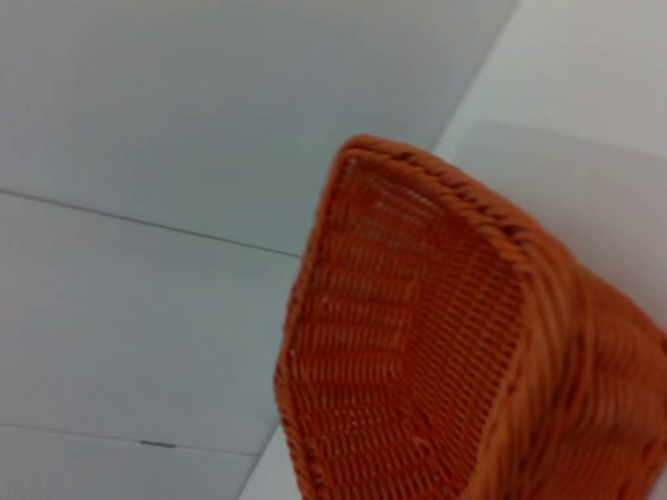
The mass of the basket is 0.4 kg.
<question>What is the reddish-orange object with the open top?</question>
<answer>It is a basket.</answer>
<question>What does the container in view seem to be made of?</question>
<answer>It seems to be made of woven wicker or a wicker-like plastic.</answer>
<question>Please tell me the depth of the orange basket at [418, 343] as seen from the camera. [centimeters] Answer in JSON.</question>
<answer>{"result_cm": 49.5}</answer>
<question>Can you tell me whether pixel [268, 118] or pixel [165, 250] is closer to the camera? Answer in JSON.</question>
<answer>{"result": "pixel [268, 118]"}</answer>
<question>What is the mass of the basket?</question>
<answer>0.4 kg</answer>
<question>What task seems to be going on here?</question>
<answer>Possibly handling a container</answer>
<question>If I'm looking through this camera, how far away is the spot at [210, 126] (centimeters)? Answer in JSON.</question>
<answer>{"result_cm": 51.8}</answer>
